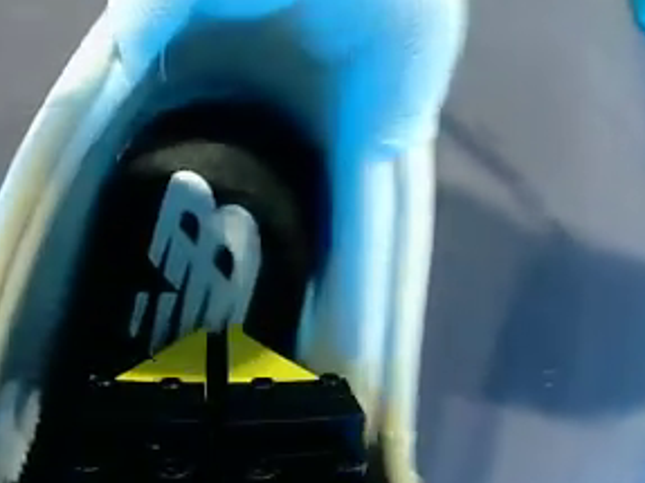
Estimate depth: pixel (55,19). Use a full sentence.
From the viewpoint of this photo, pixel (55,19) is 13.4 centimeters away.
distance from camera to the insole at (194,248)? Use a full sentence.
The z-distance from the camera to the insole at (194,248) is 10.8 centimeters.
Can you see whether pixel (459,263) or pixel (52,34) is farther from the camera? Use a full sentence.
Depth comparison of pixel (459,263) and pixel (52,34): the farther is pixel (459,263).
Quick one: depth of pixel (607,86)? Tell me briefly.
The depth at pixel (607,86) is 27.0 centimeters.
